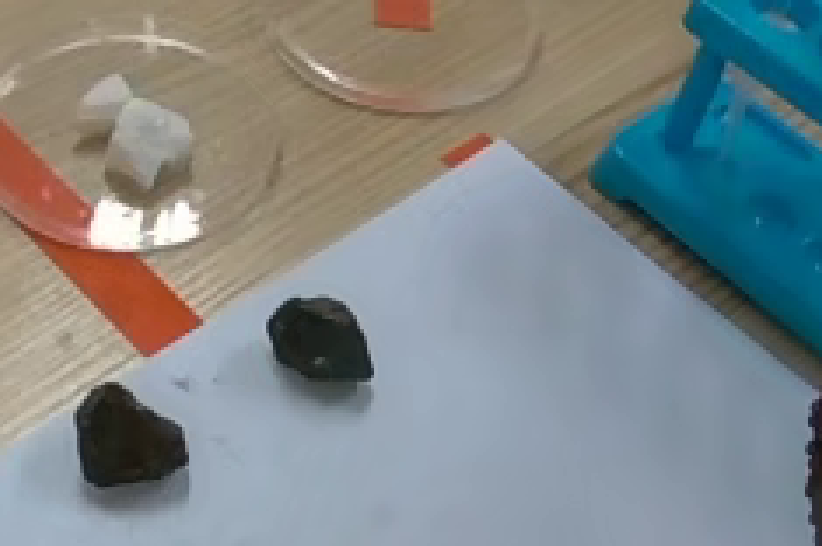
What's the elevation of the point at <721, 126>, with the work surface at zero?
Relative to the work surface, the height of the point at <721, 126> is 1.6 cm.
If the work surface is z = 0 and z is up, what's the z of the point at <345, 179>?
Relative to the work surface, the height of the point at <345, 179> is 0.0 cm.
